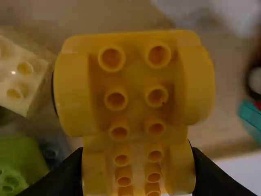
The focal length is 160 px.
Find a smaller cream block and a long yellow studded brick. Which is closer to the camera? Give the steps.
Smaller cream block: pixel (34, 85), depth: about 8.7 cm
Long yellow studded brick: pixel (134, 78), depth: about 6.4 cm
Compare the depths: 6.4 < 8.7
Answer: long yellow studded brick
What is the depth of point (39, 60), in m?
0.082
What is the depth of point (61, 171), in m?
0.066
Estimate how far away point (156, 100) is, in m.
0.066
